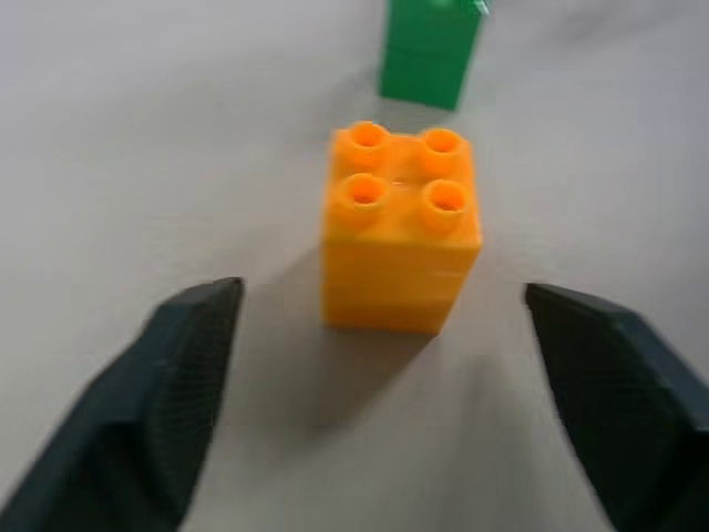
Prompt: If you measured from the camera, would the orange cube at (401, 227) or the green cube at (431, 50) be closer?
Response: Pretty sure it's the orange cube.

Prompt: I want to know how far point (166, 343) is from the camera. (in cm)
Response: 6.5 cm or so.

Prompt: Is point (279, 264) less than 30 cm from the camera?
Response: Yes.

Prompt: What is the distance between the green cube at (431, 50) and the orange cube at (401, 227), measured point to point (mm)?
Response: Estimated: 94 mm.

